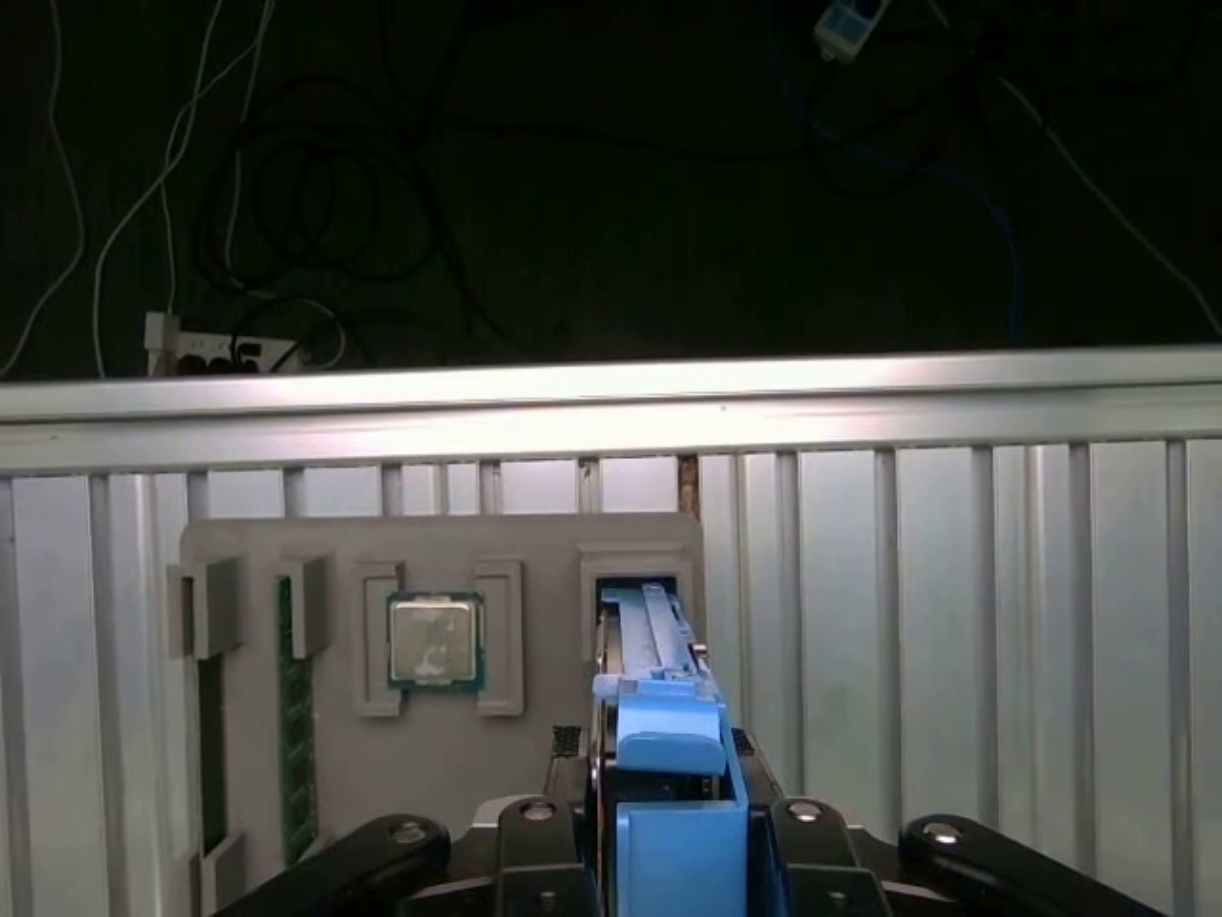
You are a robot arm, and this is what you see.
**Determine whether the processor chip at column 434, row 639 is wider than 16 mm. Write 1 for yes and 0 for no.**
1

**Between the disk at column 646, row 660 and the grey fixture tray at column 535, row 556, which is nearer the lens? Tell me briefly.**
The nearer one is the disk.

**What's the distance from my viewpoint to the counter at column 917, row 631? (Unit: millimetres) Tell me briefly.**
That's 308 mm.

